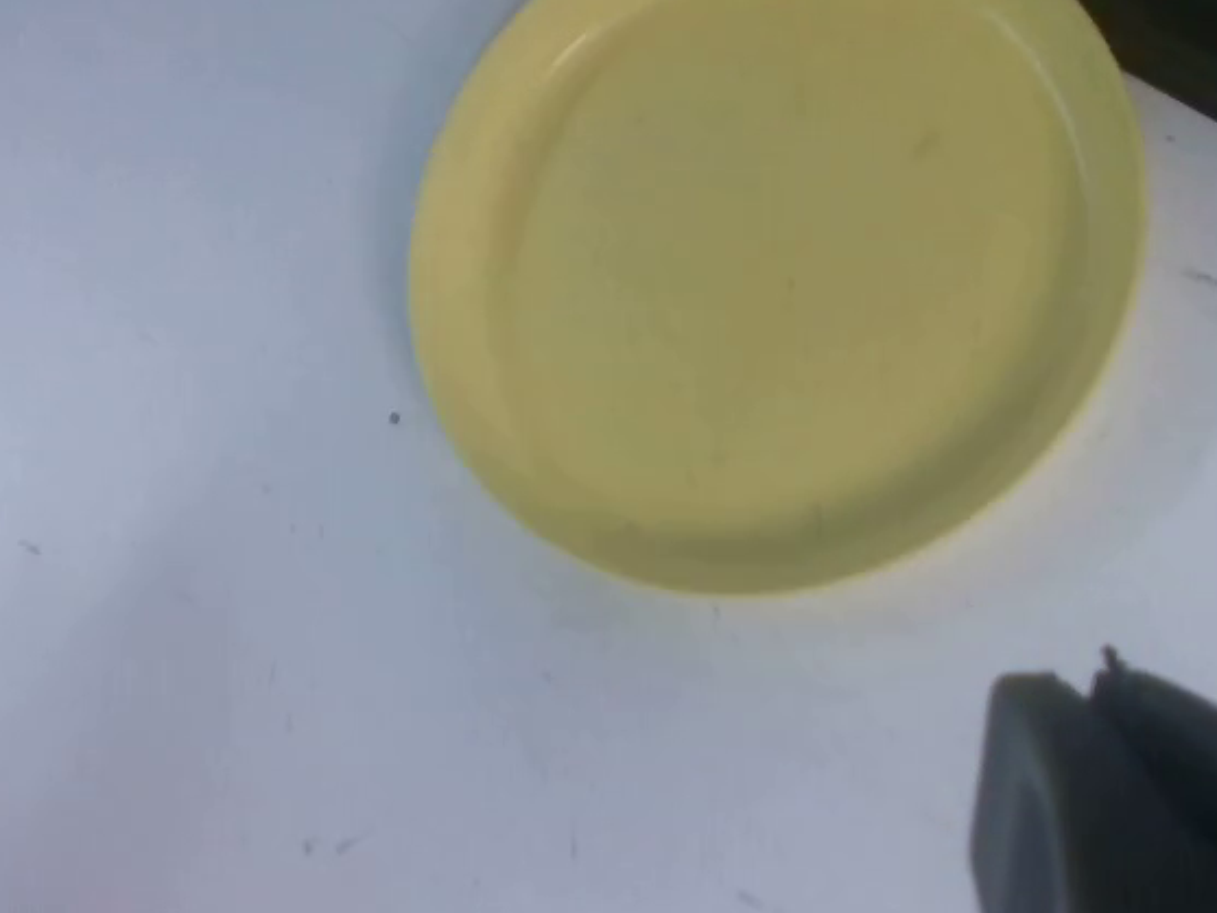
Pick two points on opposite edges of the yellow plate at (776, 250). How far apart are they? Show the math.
Real size ≈ 20.2 cm
Edges: (411, 285), (1132, 285)
Size in the image = 1132 - 411 = 721 px
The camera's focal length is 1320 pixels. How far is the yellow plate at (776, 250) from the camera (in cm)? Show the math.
Depth = focal length * real size / size in the image = 1320 * 20.2 / 721 = 37.0 cm
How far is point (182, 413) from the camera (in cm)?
43.0
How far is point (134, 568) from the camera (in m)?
0.425
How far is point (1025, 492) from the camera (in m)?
0.335
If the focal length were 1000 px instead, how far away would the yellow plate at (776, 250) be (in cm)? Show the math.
Depth = focal length * real size / size in the image = 1000 * 20.2 / 721 = 28.0 cm
